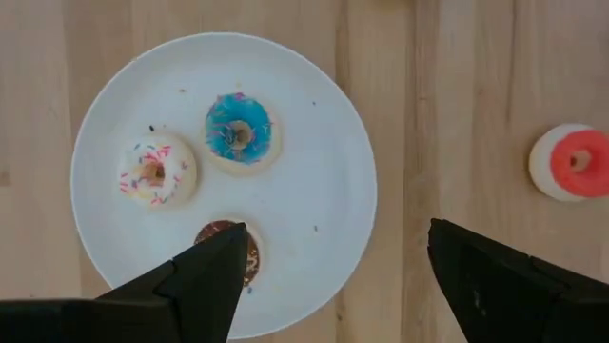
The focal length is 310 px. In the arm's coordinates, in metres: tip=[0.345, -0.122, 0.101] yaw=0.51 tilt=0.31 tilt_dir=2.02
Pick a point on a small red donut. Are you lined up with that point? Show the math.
Small red donut: pixel (571, 163)
Where the gripper would land: (319, 196)
Offset right in the image ≈ 0.159 m
Offset up in the image ≈ 0.022 m
Image right, in the arm's axes = (cos(yaw), sin(yaw)) = (cos(0.51), sin(0.51)) = (0.873, 0.488)
Image up, in the arm's axes = (-sin(yaw), cos(yaw)) = (-0.488, 0.873)
Move = offset right * image right + offset up * image up = 0.159 * (0.873, 0.488) + 0.022 * (-0.488, 0.873) = (0.128, 0.097) m
New position = tip + move = (0.345, -0.122) + (0.128, 0.097) = (0.473, -0.025) m
Length of the move = sqrt(0.128^2 + 0.097^2) = 0.161 m
Lined up (within 0.02 m)? 0.161 >= 0.02, so no
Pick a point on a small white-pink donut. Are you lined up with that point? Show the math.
Small white-pink donut: pixel (152, 173)
Where the gripper would land: (319, 196)
Offset right in the image ≈ -0.110 m
Offset up in the image ≈ 0.017 m
Image right, in the arm's axes = (cos(yaw), sin(yaw)) = (cos(0.51), sin(0.51)) = (0.873, 0.488)
Image up, in the arm's axes = (-sin(yaw), cos(yaw)) = (-0.488, 0.873)
Move = offset right * image right + offset up * image up = -0.110 * (0.873, 0.488) + 0.017 * (-0.488, 0.873) = (-0.104, -0.039) m
New position = tip + move = (0.345, -0.122) + (-0.104, -0.039) = (0.241, -0.161) m
Length of the move = sqrt((-0.104)^2 + (-0.039)^2) = 0.111 m
Lined up (within 0.02 m)? 0.111 >= 0.02, so no
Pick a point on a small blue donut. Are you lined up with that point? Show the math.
Small blue donut: pixel (238, 131)
Where the gripper would land: (319, 196)
Offset right in the image ≈ -0.053 m
Offset up in the image ≈ 0.044 m
Image right, in the arm's axes = (cos(yaw), sin(yaw)) = (cos(0.51), sin(0.51)) = (0.873, 0.488)
Image up, in the arm's axes = (-sin(yaw), cos(yaw)) = (-0.488, 0.873)
Move = offset right * image right + offset up * image up = -0.053 * (0.873, 0.488) + 0.044 * (-0.488, 0.873) = (-0.068, 0.013) m
New position = tip + move = (0.345, -0.122) + (-0.068, 0.013) = (0.277, -0.109) m
Length of the move = sqrt((-0.068)^2 + 0.013^2) = 0.069 m
Lined up (within 0.02 m)? 0.069 >= 0.02, so no
